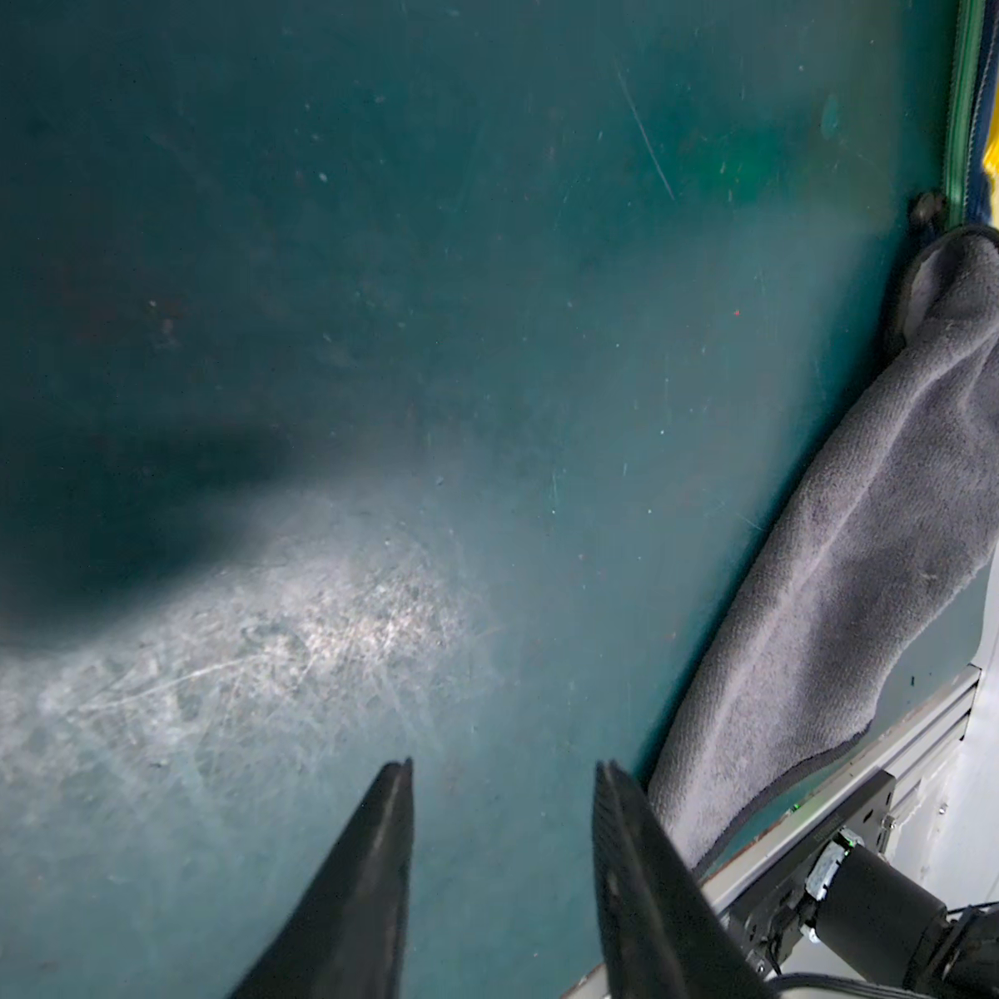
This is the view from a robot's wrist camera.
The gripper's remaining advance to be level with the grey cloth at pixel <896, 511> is 6.9 in.
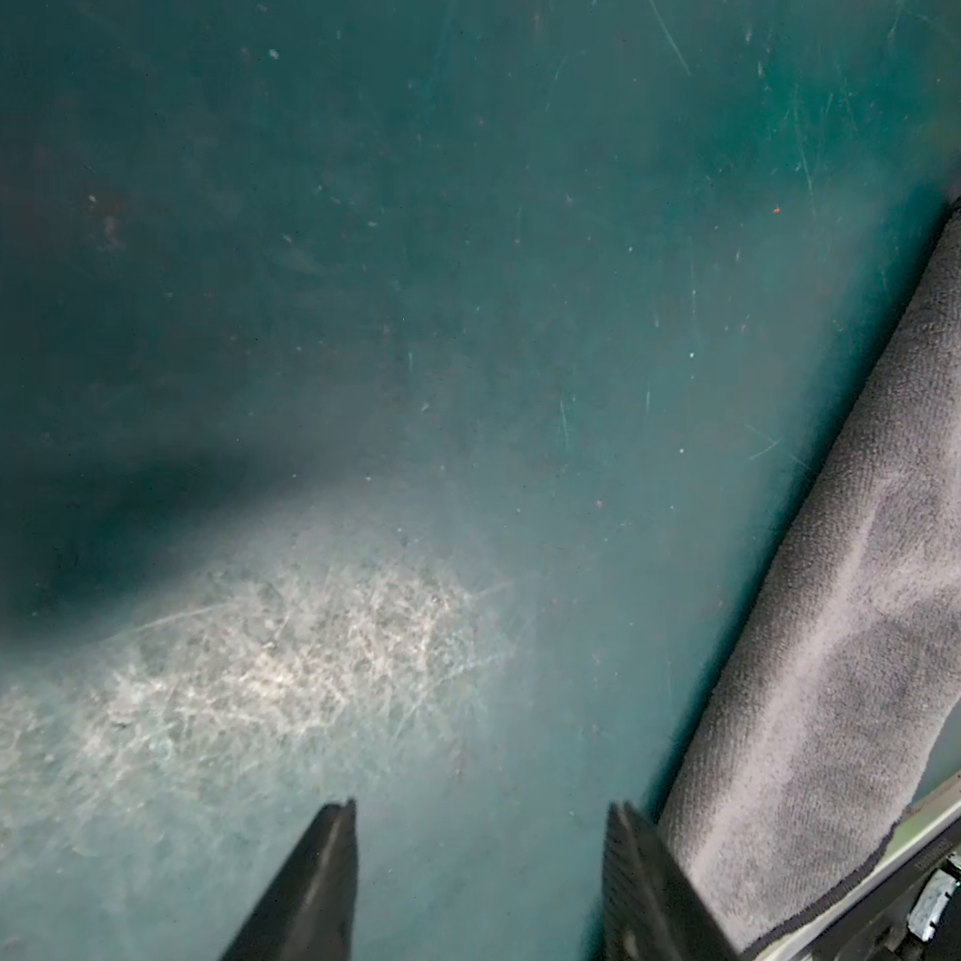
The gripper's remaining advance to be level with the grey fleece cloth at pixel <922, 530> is 6.1 in.
